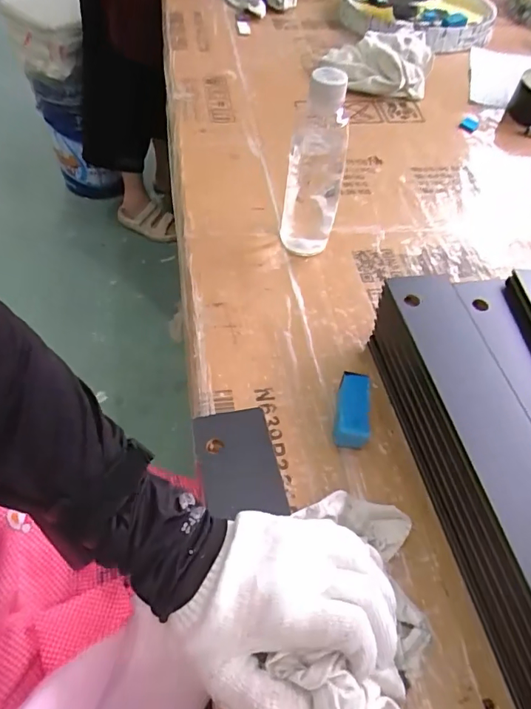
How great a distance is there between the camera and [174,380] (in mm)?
1421

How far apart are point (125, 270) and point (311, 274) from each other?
3.715 ft

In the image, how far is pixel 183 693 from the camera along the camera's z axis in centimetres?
35.9

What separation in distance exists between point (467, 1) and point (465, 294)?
71.2cm

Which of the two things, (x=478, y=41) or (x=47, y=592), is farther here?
(x=478, y=41)

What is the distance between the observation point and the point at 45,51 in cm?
125.3

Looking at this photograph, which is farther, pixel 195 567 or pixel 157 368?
pixel 157 368

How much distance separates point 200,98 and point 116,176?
0.906 meters

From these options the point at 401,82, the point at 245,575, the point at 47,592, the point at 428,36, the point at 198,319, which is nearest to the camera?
the point at 245,575

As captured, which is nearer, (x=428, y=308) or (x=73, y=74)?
(x=428, y=308)

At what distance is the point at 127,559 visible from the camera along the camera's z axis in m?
0.289

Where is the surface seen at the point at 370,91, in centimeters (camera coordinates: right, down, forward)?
(15.6, -39.2, 71.7)

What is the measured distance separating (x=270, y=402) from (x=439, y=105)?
550 millimetres

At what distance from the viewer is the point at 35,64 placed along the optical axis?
1.323m

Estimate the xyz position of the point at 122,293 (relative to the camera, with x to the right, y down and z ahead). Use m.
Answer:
(-0.443, -0.189, 1.490)

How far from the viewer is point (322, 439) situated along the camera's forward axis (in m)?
0.418

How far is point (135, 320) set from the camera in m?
1.484

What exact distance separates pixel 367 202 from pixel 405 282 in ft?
0.686

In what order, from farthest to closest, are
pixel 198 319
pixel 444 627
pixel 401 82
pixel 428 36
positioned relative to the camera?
1. pixel 428 36
2. pixel 401 82
3. pixel 198 319
4. pixel 444 627

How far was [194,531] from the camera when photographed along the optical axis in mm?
311

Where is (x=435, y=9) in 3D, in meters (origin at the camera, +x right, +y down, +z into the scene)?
(0.294, -0.595, 0.832)

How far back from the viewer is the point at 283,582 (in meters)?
0.287

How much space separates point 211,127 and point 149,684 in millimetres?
658
